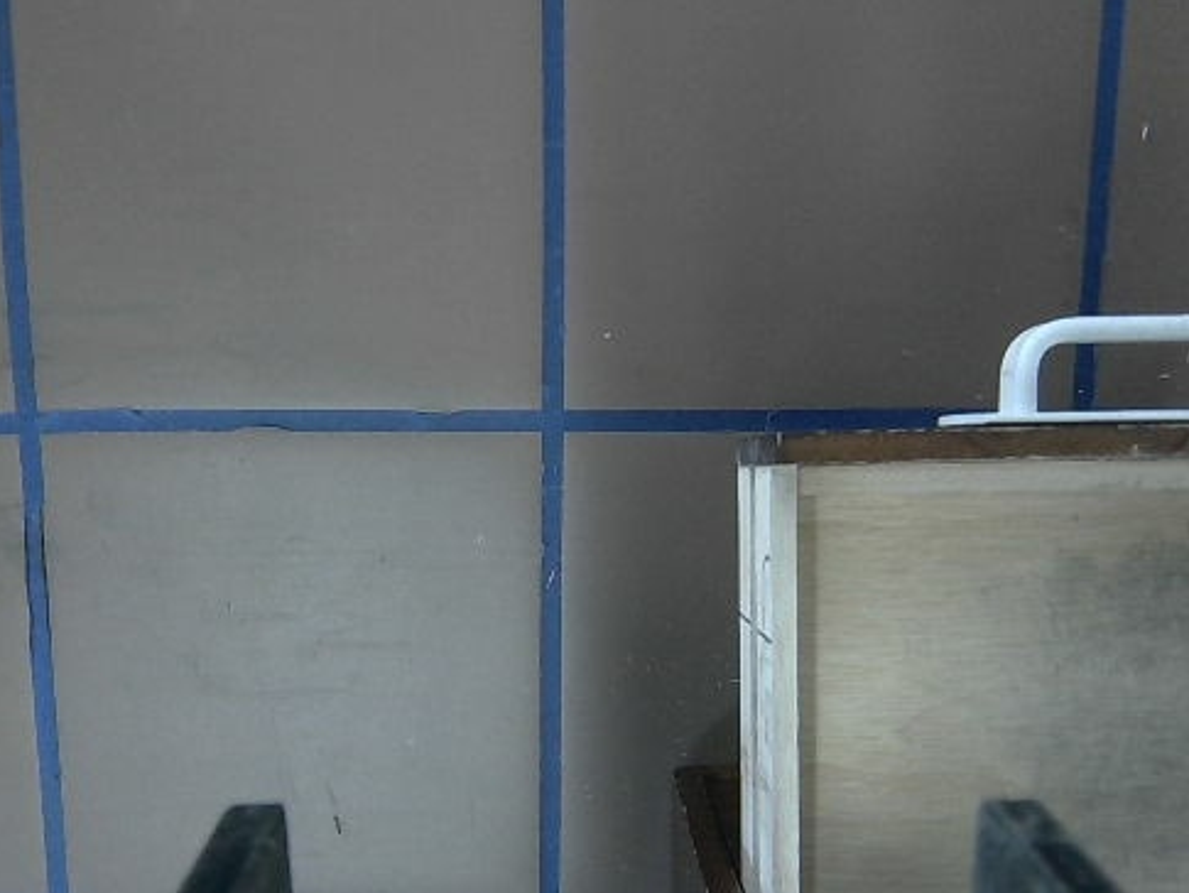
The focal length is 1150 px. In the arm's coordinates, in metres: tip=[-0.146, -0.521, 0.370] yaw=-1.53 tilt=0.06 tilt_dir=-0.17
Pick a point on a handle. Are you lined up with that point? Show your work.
Handle: at (1094, 329)
Going straight down, the gripper lands at: (582, 505)
Offset right in the image: about 0.160 m
Offset up in the image: about 0.071 m
Image right, in the arm's axes = (cos(yaw), sin(yaw)) = (cos(-1.53), sin(-1.53)) = (0.041, -0.999)
Image up, in the arm's axes = (-sin(yaw), cos(yaw)) = (0.999, 0.041)
Move = offset right * image right + offset up * image up = 0.160 * (0.041, -0.999) + 0.071 * (0.999, 0.041) = (0.077, -0.157) m
New position = tip + move = (-0.146, -0.521) + (0.077, -0.157) = (-0.069, -0.678) m
Length of the move = sqrt(0.077^2 + (-0.157)^2) = 0.175 m
Lined up (within 0.02 m)? 0.175 >= 0.02, so no
